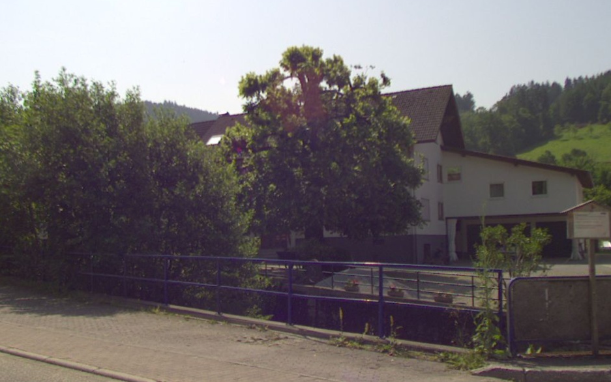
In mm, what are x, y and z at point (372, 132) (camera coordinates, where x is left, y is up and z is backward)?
(-3356, 2893, -33988)

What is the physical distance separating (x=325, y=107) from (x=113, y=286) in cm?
1818

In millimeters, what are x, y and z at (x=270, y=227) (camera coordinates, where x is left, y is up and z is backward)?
(1726, -1736, -31185)

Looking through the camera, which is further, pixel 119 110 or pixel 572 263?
pixel 572 263

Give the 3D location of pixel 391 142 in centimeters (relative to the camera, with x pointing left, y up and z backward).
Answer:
(-432, 240, -3372)

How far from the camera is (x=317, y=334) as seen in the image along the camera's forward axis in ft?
80.4

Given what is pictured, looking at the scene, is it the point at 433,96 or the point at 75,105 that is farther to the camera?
the point at 433,96

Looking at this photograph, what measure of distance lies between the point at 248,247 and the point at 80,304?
5.48m

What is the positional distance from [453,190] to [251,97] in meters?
23.2

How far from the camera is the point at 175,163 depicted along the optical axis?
16812 mm

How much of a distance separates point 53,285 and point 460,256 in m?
43.8

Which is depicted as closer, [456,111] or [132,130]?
[132,130]

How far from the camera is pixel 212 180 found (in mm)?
18054

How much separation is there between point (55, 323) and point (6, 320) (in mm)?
1104

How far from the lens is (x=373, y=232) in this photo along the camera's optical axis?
103ft

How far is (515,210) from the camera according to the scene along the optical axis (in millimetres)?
49212

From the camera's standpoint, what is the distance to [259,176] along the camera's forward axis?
109 feet

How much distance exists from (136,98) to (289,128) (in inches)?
599

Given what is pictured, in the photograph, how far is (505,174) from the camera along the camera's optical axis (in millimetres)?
49646

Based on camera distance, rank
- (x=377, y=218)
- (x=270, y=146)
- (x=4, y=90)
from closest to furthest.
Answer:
(x=4, y=90) → (x=377, y=218) → (x=270, y=146)

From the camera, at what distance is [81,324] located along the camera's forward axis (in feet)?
36.0

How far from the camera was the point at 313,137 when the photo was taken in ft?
107

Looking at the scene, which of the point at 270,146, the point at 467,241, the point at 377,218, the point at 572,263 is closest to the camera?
the point at 377,218
